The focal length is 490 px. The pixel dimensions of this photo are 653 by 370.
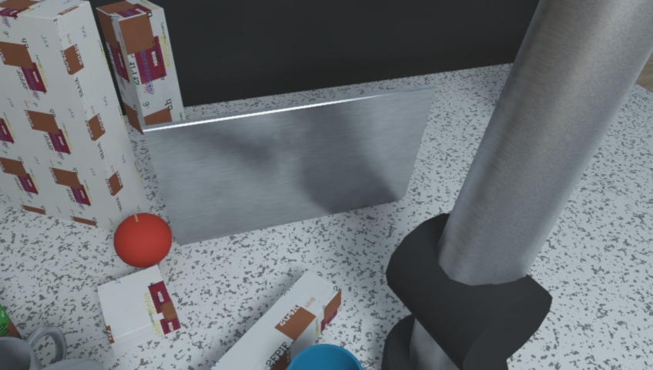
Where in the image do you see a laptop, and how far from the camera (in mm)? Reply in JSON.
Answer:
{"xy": [287, 161], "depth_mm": 580}

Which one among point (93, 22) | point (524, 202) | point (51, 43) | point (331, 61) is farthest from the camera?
point (331, 61)

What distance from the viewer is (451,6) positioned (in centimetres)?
102.3

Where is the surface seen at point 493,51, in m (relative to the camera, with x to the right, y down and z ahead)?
(0.381, -0.305, 1.122)

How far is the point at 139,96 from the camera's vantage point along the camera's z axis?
0.786m

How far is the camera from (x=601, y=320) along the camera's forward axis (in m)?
0.556

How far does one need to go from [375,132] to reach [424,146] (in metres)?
0.263

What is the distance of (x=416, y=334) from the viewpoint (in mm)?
446

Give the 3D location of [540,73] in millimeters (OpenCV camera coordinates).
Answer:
(128, -67, 294)

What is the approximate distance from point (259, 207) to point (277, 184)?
0.150 feet

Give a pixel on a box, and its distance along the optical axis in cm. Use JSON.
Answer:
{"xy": [137, 309], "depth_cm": 53.2}

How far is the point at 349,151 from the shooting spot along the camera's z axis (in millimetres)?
600

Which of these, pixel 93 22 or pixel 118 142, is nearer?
pixel 93 22

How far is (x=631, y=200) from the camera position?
2.360ft

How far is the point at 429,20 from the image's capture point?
1028 millimetres

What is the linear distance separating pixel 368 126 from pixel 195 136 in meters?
0.198

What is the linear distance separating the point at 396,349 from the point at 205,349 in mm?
203

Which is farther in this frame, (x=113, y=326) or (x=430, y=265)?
(x=113, y=326)

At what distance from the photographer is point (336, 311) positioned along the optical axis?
0.555 m
